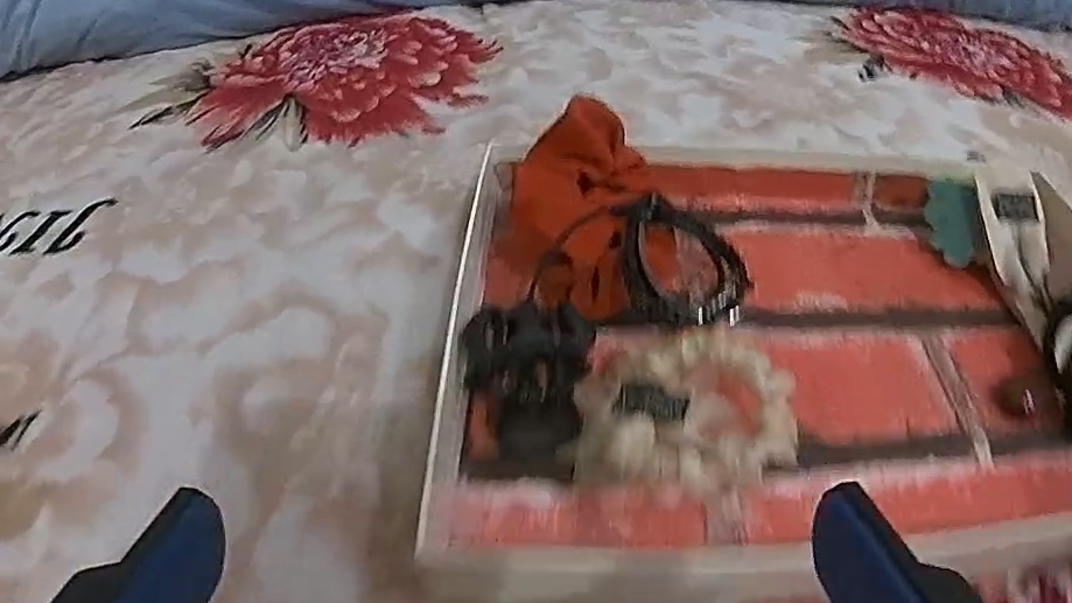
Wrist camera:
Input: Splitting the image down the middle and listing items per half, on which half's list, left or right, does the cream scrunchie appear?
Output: right
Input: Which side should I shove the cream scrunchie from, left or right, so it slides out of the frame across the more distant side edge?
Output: right
